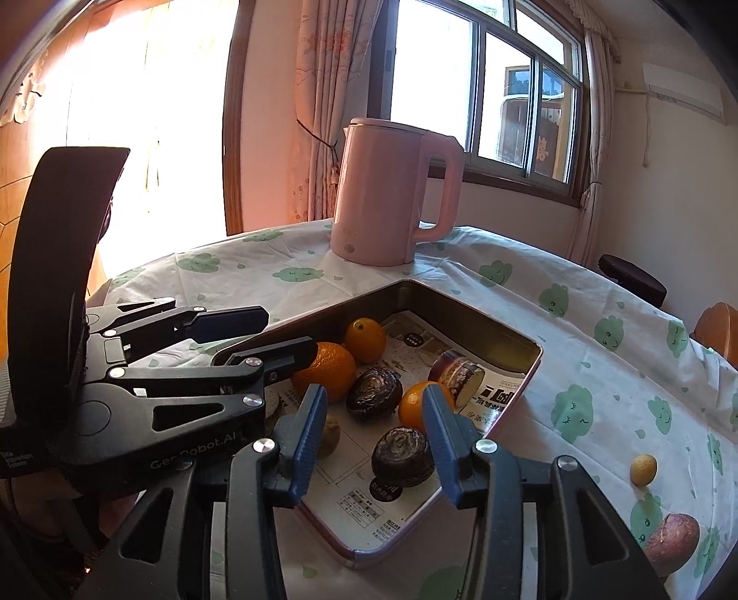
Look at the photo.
Input: Estimate how far from the lens the spot at pixel (552, 173) is. Answer in cm.
Output: approximately 158.1 cm
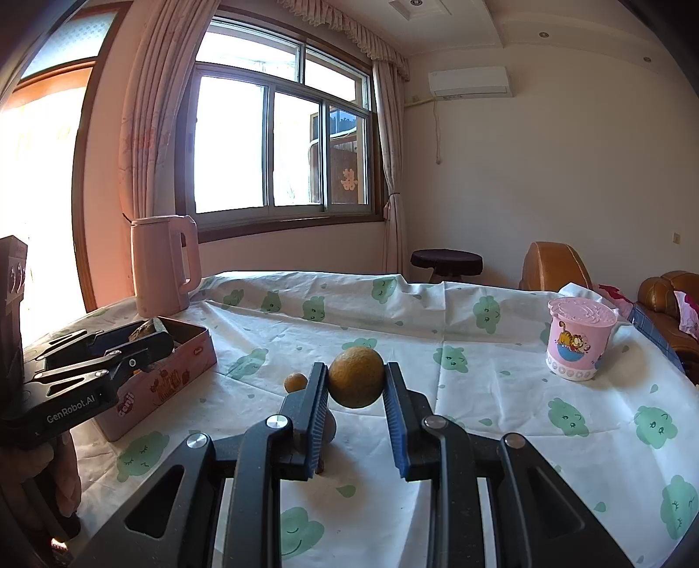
Input: Estimate how far from the lens the spot at pixel (171, 314) is. Answer in cm.
Output: approximately 49.2 cm
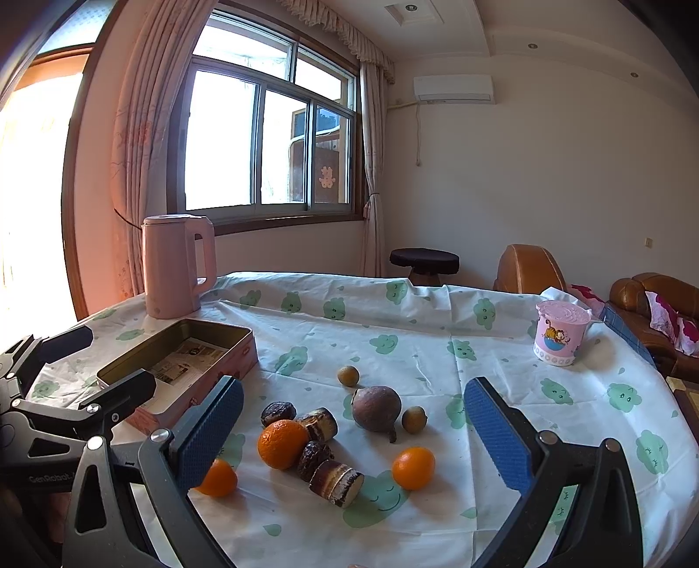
Input: Estimate how far from the lens the spot at pixel (173, 395) is. Answer in cm.
Output: approximately 26.7 cm
